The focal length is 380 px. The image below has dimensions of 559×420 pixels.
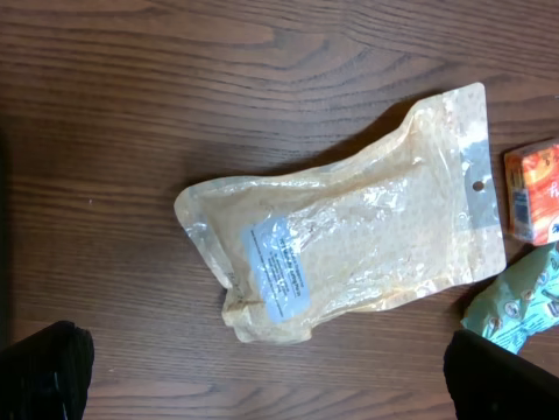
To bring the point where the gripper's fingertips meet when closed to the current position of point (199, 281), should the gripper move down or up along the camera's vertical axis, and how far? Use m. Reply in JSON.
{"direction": "down", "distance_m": 0.022}

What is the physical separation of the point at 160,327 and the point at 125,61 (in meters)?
0.20

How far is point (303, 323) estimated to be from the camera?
0.29 metres

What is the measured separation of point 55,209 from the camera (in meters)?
0.27

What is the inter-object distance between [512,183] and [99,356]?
35.7cm

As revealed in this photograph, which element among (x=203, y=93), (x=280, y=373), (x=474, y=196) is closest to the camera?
(x=203, y=93)

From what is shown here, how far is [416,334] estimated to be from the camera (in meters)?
0.34

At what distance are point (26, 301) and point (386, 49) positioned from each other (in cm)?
32.7

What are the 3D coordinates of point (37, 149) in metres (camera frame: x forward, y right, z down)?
(0.254, -0.168, -0.042)

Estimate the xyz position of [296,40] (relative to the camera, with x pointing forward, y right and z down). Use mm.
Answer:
(265, 12, -119)

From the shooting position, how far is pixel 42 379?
0.08 m

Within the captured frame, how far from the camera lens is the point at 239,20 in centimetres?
25.6

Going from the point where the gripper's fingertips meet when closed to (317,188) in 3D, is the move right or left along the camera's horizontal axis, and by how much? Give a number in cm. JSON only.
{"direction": "right", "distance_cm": 3.0}

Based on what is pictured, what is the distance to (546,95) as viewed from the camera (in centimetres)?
30.5

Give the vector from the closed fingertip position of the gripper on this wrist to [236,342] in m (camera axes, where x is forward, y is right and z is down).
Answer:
(0.217, -0.031, 0.076)

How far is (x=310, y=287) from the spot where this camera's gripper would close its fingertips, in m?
0.18

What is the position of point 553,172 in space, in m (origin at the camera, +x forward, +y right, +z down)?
(0.290, 0.205, -0.028)

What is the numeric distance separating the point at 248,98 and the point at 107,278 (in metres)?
0.17

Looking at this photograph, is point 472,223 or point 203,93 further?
point 472,223

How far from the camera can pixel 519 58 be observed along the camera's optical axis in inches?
11.61

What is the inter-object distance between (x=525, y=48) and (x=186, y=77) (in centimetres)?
25.6

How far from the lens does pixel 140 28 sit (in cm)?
24.7

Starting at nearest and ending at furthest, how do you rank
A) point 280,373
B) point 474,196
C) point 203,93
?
point 203,93 → point 474,196 → point 280,373

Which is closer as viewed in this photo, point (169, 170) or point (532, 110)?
point (169, 170)

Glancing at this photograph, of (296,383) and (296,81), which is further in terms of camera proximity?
(296,383)

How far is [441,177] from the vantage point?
0.28 metres

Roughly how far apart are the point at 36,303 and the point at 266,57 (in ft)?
0.82
